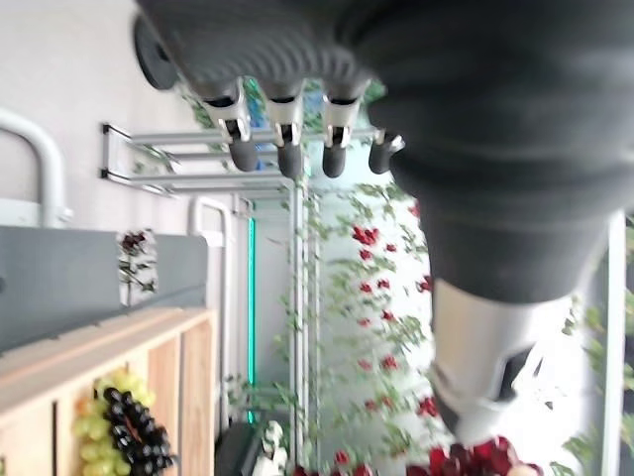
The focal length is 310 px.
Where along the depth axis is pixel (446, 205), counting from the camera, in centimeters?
6.7 cm
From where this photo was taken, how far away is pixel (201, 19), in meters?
0.072 m
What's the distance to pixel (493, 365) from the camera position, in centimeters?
8.5 cm
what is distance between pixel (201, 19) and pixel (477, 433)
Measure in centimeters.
14.2 cm
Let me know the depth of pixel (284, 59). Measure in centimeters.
8.1 cm
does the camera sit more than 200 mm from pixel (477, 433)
No
